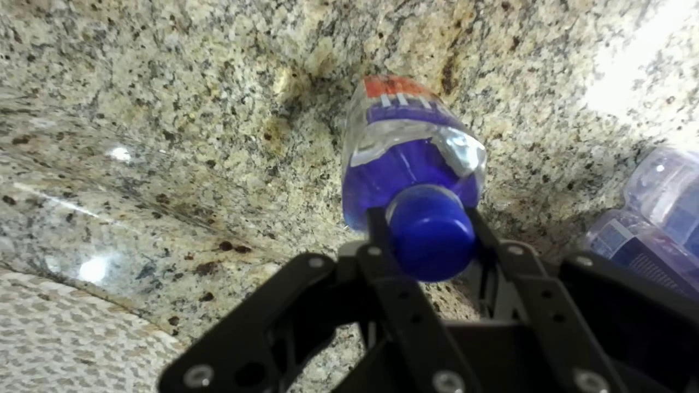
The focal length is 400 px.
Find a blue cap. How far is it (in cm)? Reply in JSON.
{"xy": [430, 225], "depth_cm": 13.7}
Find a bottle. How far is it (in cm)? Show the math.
Pixel: (413, 154)
Opposite edges: (342, 169), (482, 187)
Apparent size = sqrt((482 - 342)^2 + (187 - 169)^2) = 141 px
True size: about 6.4 cm
Distance from the camera = focal length * true size / apparent size = 400 * 6.4 / 141 = 18.2 cm
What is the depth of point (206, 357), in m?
0.08
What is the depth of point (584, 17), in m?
0.30
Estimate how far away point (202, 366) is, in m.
0.08
